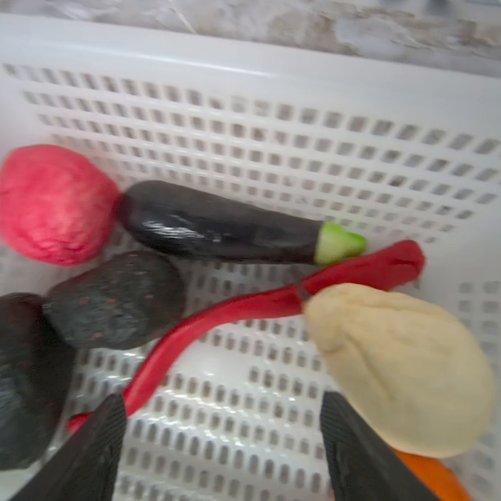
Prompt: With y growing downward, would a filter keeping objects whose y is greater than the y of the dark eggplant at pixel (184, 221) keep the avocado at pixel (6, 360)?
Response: yes

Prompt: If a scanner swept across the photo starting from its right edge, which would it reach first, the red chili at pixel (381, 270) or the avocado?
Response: the red chili

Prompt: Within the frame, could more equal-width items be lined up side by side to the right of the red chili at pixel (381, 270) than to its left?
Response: no

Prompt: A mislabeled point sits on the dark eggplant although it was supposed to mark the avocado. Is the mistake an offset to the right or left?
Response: right

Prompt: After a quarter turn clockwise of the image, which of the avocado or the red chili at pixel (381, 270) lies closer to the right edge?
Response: the red chili

